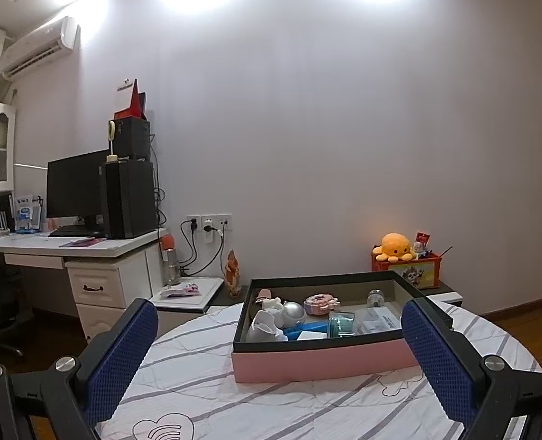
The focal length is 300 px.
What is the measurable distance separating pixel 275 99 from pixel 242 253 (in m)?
0.836

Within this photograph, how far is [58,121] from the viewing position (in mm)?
1591

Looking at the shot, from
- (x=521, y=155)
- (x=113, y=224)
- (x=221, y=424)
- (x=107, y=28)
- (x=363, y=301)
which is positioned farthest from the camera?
(x=107, y=28)

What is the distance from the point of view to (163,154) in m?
1.547

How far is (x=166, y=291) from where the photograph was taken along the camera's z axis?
1.291 meters

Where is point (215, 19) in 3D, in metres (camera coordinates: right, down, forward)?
(-0.332, -1.173, 1.433)

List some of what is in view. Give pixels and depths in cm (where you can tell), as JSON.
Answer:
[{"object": "teal clear container", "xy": [341, 324]}, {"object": "orange plush toy", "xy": [396, 246], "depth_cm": 130.5}, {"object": "pink flower-shaped case", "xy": [322, 302], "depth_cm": 48.6}, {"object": "red printed box", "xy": [415, 271], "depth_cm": 129.9}, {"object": "small glass jar", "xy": [375, 296]}, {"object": "black monitor", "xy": [75, 185], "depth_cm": 143.5}]

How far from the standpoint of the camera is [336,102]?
57.03 inches

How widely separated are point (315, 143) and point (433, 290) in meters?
0.956

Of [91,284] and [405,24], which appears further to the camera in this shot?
[405,24]

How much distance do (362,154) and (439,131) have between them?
498mm

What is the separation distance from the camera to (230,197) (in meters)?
1.546

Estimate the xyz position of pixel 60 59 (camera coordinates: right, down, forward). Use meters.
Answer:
(-1.572, -1.178, 1.542)

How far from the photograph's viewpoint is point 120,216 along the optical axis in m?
1.260

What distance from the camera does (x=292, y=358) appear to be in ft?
1.043

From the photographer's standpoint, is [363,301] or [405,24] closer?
[363,301]

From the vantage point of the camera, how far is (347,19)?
137.9cm

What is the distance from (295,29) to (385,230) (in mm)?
1229
